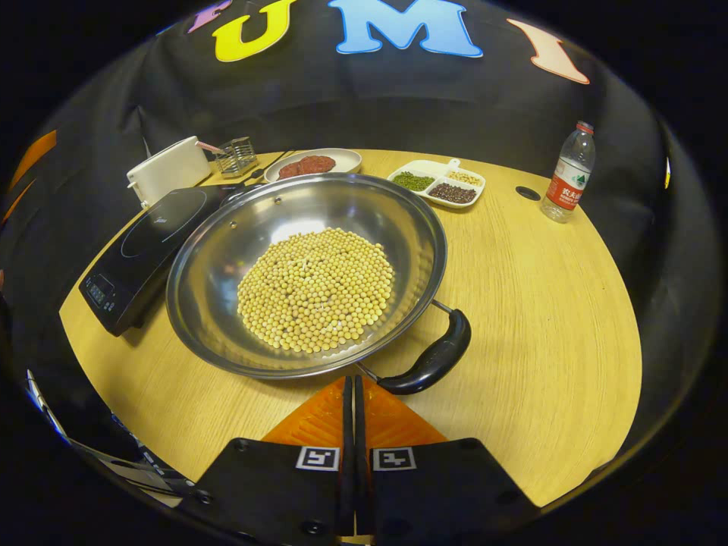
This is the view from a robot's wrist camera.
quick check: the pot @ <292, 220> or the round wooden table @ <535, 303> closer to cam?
the round wooden table
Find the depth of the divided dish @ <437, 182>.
39.6 centimetres
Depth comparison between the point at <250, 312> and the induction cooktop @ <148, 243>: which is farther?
the induction cooktop @ <148, 243>
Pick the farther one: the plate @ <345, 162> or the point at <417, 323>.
the plate @ <345, 162>
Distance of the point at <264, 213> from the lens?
28.8 centimetres
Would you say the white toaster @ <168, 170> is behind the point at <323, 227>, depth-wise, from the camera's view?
yes
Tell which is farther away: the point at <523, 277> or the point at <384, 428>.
the point at <523, 277>
